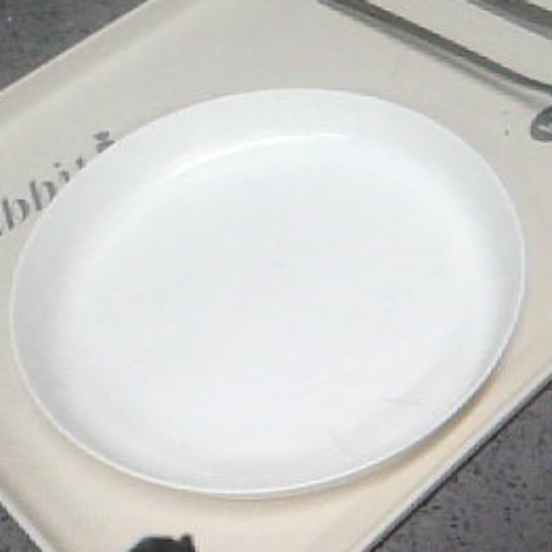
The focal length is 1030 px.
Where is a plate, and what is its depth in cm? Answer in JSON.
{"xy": [267, 292], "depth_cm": 38.2}
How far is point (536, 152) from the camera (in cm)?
41.5
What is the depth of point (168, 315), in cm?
38.0
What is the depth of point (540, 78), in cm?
44.0
